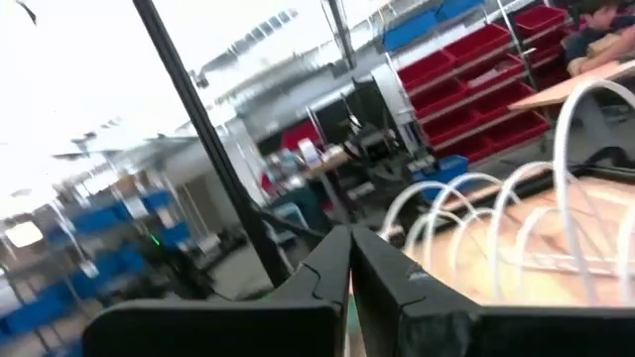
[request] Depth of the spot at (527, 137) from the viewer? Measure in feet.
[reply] about 10.4ft
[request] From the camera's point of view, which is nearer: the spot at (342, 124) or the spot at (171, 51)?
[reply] the spot at (171, 51)
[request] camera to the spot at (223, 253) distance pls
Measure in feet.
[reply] about 3.3ft
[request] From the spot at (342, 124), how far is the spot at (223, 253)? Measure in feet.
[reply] about 9.5ft
